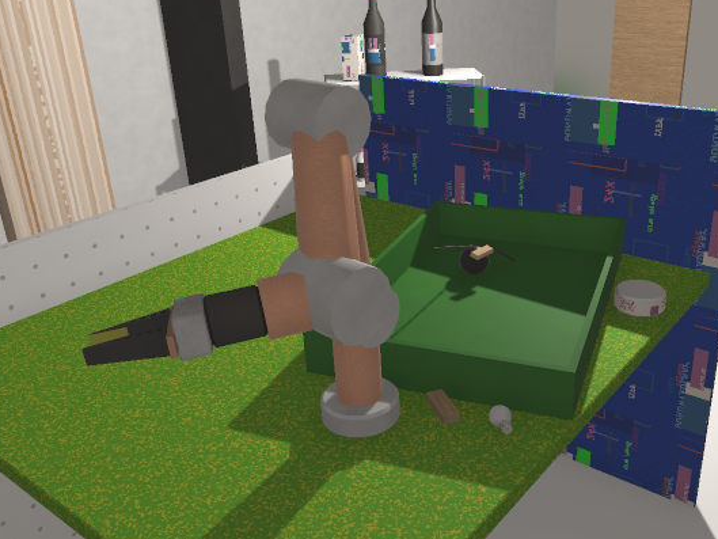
Along the camera's viewing axis, the can at x=639, y=298 is 120 cm out.
The spot at x=21, y=154 is at a depth of 213 cm.
distance from the can at x=639, y=298 to the bulb at x=501, y=418 is roughly 41 cm
In this image, the depth of the bulb at x=501, y=418 is roughly 95 cm.
The ball at x=471, y=262 is more remote from the camera than the block at x=443, y=406 by 38 cm.
The distance between the lens and the spot at x=444, y=258 is 149 cm.
